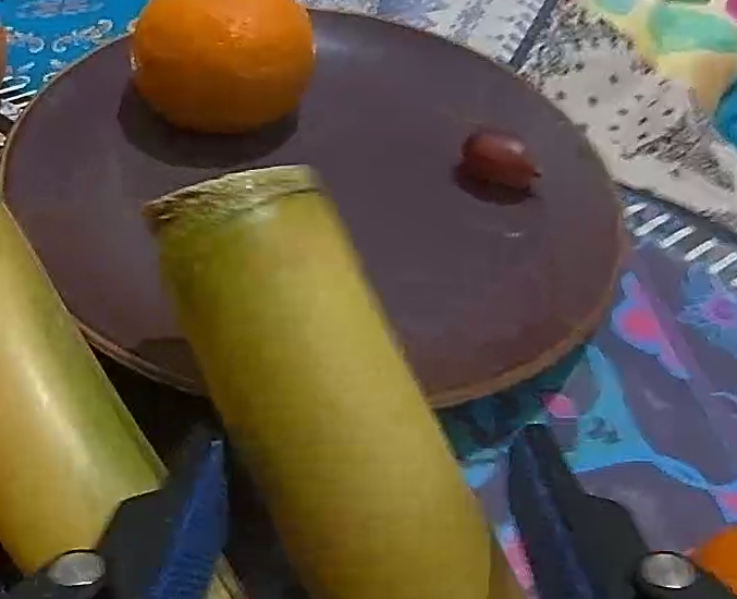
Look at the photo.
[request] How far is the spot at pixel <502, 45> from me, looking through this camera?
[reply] The camera is 368 mm from the spot at pixel <502, 45>.
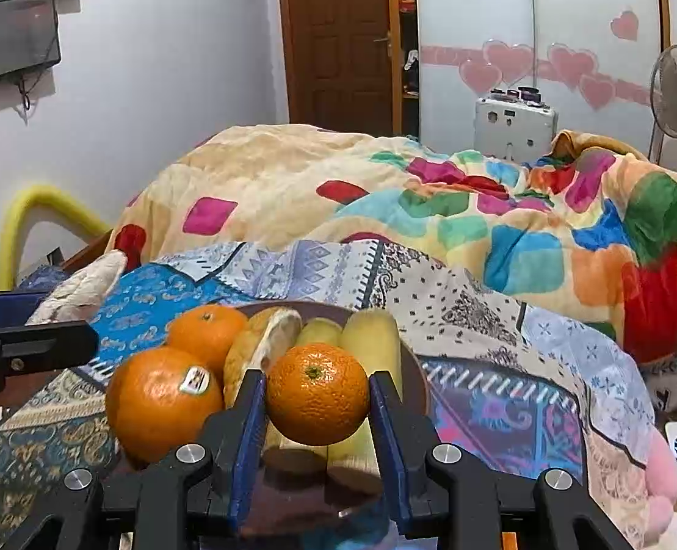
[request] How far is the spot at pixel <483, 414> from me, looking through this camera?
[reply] The camera is 218 mm from the spot at pixel <483, 414>.
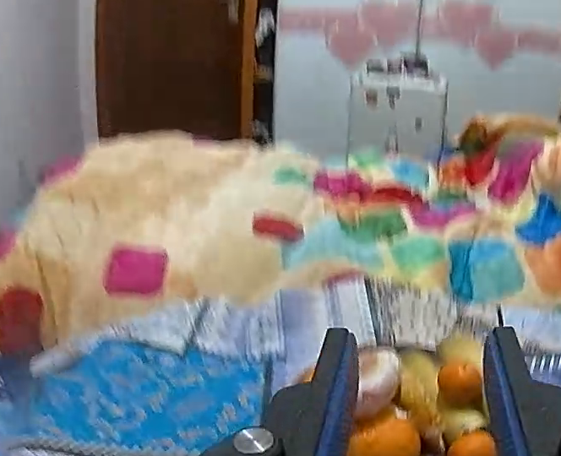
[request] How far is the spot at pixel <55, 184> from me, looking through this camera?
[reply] The camera is 879 mm from the spot at pixel <55, 184>.
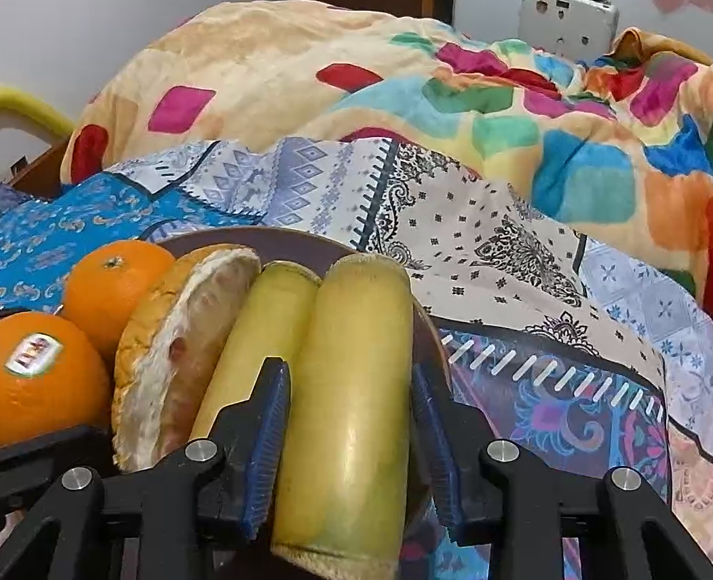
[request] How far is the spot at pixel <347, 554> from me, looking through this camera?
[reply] The camera is 86 mm from the spot at pixel <347, 554>.
